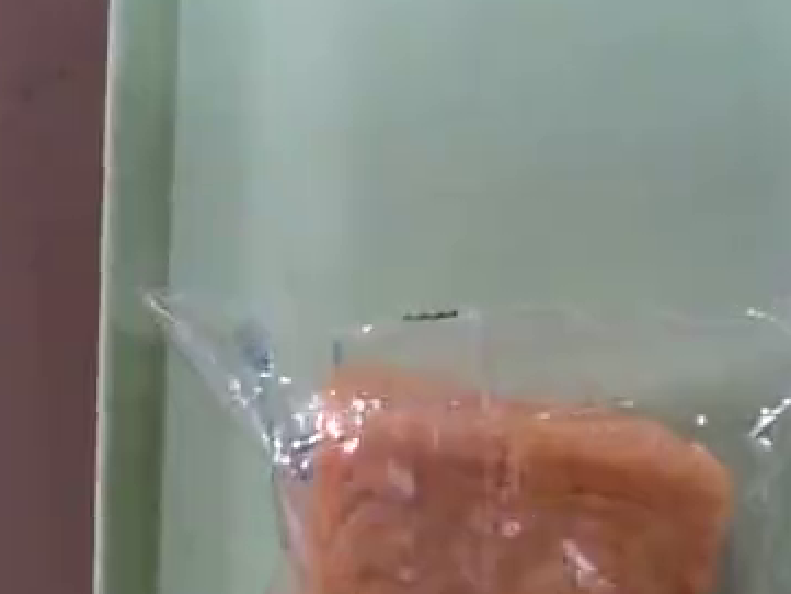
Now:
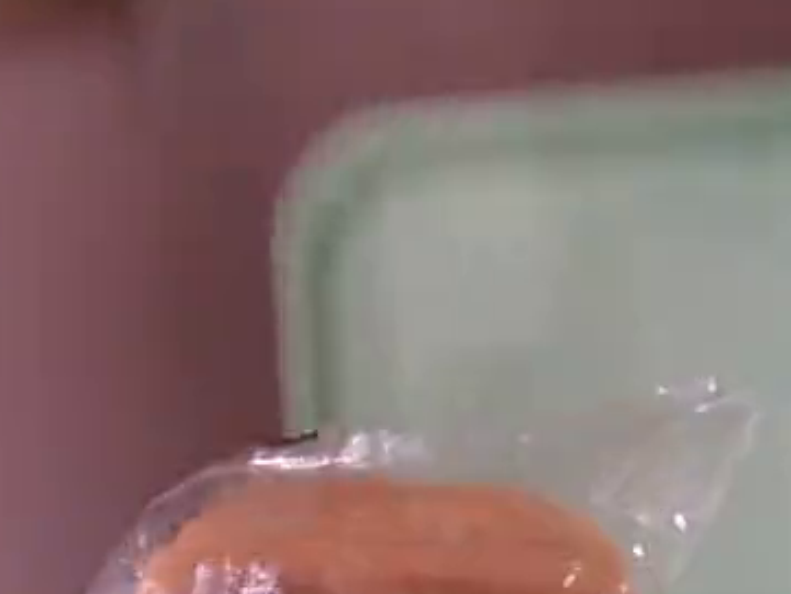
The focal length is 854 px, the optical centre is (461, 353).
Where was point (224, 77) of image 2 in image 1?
out of view
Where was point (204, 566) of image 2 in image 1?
moved
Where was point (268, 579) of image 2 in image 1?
moved
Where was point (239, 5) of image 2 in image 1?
out of view
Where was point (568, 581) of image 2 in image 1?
moved
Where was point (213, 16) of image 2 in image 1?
out of view
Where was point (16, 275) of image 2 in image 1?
out of view
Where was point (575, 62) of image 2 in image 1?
out of view
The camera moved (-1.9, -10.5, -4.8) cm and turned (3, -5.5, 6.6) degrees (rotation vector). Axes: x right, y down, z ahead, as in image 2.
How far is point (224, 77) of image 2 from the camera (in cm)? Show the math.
In image 1: out of view, so can't triangulate
Estimated depth ≈ 23.3 cm
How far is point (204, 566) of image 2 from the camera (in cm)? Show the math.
In image 1: it moved, so can't triangulate
Estimated depth ≈ 11.8 cm
